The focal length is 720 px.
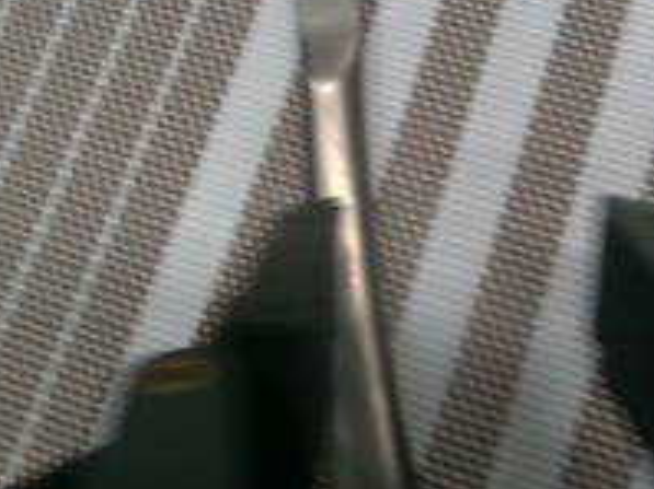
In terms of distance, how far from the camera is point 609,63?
12.4 centimetres

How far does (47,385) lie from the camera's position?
136 millimetres

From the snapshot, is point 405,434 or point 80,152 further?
point 80,152

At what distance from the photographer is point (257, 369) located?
0.070 m

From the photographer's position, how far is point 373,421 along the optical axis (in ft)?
0.346

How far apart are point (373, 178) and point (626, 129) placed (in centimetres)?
4.6

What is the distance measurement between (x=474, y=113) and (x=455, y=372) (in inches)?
1.82

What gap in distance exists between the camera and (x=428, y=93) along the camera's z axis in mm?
129

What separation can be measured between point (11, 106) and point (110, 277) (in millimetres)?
40

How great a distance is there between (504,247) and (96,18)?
91mm

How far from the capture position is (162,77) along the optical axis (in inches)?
5.52

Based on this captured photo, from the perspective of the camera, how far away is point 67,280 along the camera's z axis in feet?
0.452

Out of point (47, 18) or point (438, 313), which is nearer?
point (438, 313)

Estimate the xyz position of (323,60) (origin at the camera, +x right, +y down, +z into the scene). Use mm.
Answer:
(0, -34, 130)

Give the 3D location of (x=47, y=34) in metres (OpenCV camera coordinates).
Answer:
(-0.055, -0.042, 0.146)

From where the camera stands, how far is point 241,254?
13.2 centimetres

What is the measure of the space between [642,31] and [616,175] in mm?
28

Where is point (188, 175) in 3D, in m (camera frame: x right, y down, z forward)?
(-0.025, -0.013, 0.136)

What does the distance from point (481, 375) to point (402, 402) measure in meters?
0.014

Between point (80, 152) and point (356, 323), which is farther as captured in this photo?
point (80, 152)

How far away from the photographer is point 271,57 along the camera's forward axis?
0.448 feet
